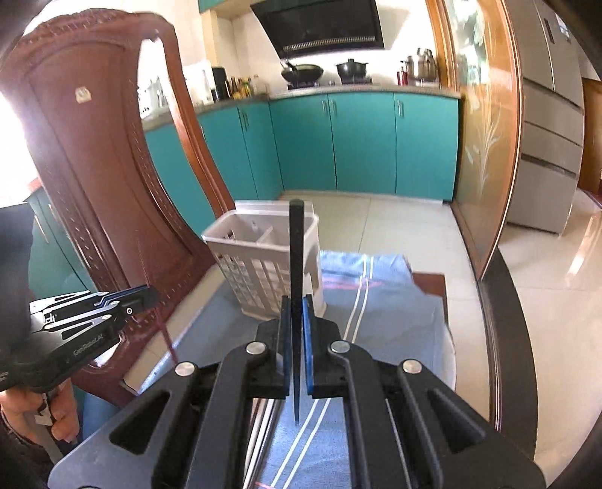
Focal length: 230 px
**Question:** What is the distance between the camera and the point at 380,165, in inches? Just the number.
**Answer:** 54.8

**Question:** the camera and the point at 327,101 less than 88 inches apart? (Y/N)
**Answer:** Y

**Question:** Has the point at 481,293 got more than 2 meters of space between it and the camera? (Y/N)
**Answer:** N

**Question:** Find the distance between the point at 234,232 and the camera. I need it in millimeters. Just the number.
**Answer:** 331

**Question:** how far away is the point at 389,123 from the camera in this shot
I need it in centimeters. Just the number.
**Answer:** 120.4

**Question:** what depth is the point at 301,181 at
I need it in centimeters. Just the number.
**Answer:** 167.4

